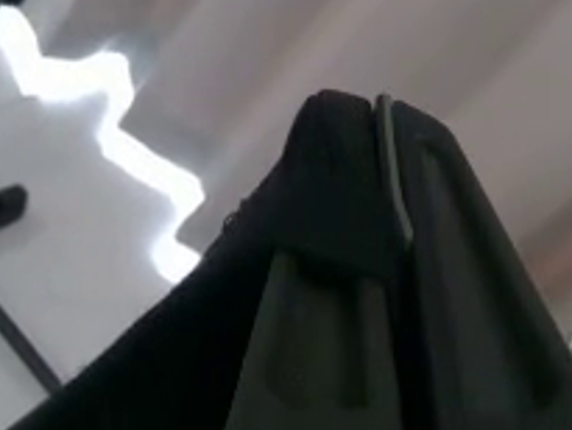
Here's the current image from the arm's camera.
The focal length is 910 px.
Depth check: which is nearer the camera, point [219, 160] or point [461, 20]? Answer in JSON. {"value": "point [461, 20]"}
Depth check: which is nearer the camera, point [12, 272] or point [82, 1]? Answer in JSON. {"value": "point [12, 272]"}
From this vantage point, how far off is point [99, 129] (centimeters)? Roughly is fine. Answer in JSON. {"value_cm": 126}
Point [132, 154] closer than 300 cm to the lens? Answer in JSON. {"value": true}
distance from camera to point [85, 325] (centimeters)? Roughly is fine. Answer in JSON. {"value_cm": 111}
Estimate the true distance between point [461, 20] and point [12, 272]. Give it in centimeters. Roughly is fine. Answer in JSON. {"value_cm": 60}
